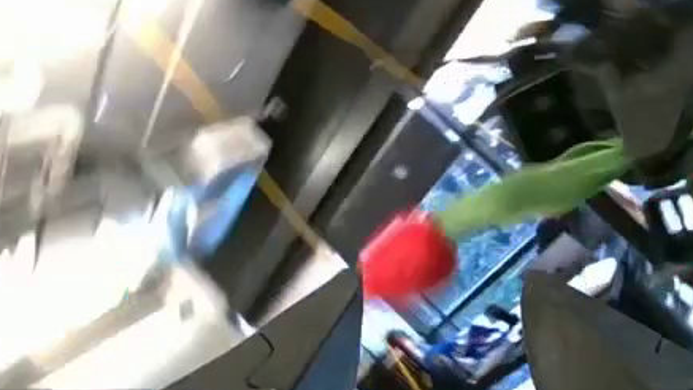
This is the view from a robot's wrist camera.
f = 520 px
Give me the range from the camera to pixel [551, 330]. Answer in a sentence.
Pixel [551, 330] has a depth from the camera of 0.3 ft.

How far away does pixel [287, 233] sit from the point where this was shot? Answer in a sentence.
The scene depth at pixel [287, 233] is 12.4 ft.

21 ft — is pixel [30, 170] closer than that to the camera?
yes

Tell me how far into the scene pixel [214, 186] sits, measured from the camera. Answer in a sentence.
Relative to the camera, pixel [214, 186] sits at a depth of 11.6 ft.

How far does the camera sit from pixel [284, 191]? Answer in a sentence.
The distance from the camera to pixel [284, 191] is 12.2 ft.

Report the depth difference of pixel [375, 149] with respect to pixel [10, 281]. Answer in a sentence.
Taking pixel [10, 281] as the reference, pixel [375, 149] is farther away by 1.8 ft.

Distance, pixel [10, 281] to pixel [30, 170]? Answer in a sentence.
Pixel [30, 170] lies at a distance from pixel [10, 281] of about 2.2 ft.

